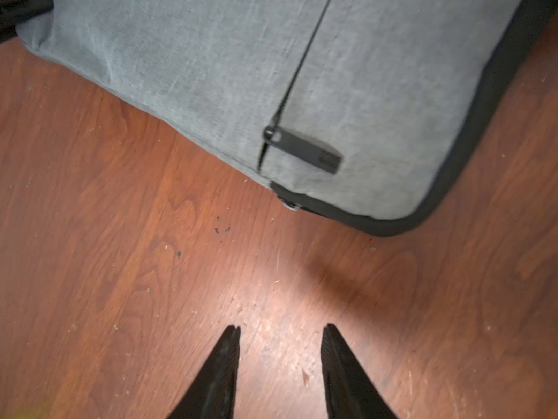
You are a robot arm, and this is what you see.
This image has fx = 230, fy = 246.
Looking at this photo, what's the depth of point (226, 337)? 3.4 in
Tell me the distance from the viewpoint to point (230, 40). 5.0 in
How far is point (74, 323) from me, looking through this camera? 7.8 in
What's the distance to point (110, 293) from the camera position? 7.4 in
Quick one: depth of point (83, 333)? 7.7 in
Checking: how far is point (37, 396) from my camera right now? 8.3 in
